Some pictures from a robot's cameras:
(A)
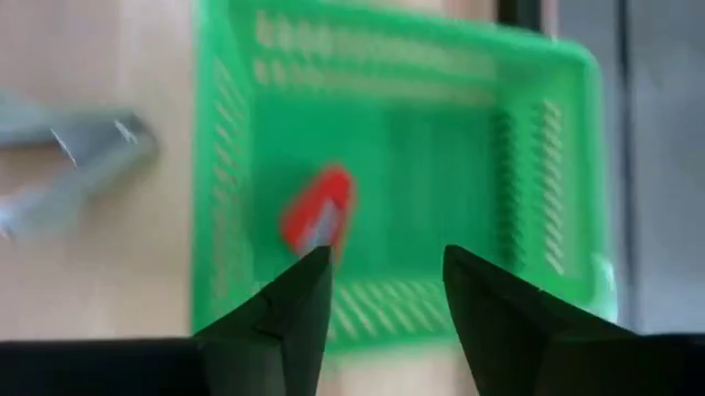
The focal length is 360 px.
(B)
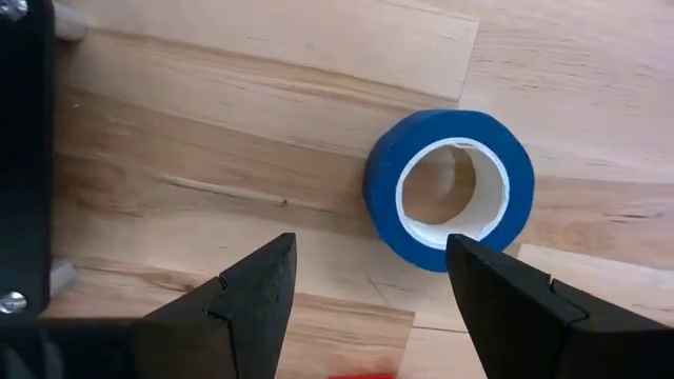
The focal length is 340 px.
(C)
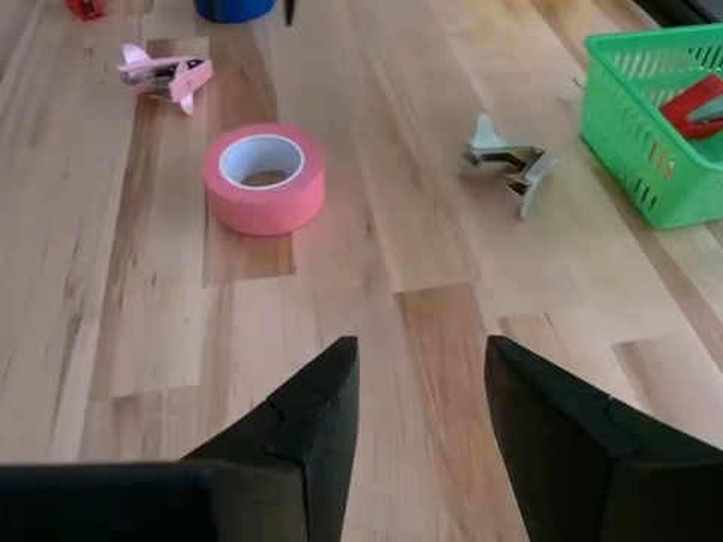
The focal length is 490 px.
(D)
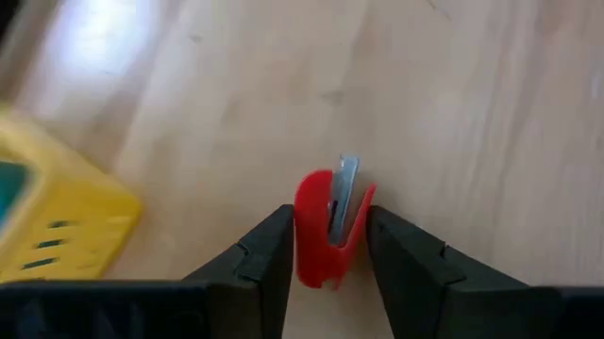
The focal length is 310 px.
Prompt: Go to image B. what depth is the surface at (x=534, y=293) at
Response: 6.7 cm

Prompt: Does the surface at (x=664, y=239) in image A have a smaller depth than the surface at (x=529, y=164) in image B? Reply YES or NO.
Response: NO

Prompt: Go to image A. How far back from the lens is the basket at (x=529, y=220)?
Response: 16.7 cm

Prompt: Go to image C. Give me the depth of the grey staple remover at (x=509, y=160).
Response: 26.6 cm

